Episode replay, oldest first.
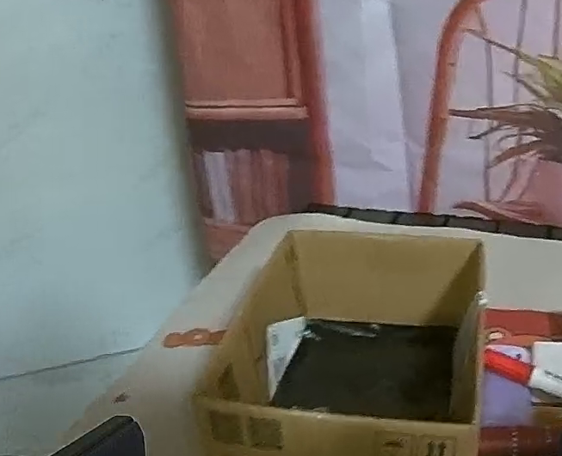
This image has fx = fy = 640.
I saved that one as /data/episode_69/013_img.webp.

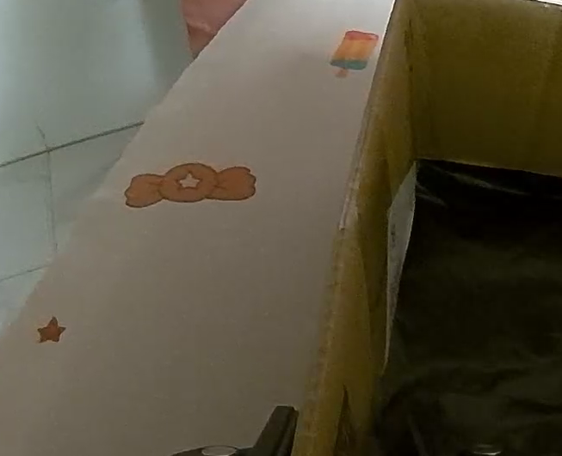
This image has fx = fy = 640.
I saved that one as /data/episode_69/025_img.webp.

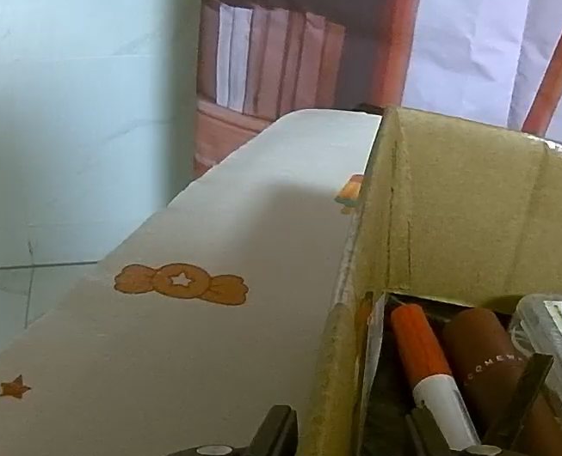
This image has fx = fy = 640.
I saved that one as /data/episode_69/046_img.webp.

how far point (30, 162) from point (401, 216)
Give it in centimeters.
Roughly 91.0 centimeters
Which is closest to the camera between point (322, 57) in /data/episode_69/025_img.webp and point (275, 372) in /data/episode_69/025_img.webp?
Point (275, 372) in /data/episode_69/025_img.webp
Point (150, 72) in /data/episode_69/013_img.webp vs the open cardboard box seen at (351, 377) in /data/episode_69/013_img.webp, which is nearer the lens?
The open cardboard box seen at (351, 377) in /data/episode_69/013_img.webp
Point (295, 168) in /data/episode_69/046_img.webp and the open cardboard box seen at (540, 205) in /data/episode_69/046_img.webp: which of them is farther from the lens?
Point (295, 168) in /data/episode_69/046_img.webp
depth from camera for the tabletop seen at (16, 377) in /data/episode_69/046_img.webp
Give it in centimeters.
Roughly 22.9 centimeters
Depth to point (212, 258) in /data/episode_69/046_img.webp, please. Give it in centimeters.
Roughly 31.4 centimeters
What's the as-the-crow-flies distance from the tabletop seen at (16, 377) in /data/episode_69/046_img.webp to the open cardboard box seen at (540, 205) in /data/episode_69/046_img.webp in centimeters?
Roughly 21.2 centimeters
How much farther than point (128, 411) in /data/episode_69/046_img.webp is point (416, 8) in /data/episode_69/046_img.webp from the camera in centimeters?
Roughly 26.3 centimeters
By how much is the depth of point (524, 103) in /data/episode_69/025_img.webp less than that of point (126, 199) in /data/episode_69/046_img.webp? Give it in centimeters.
86.8 centimeters
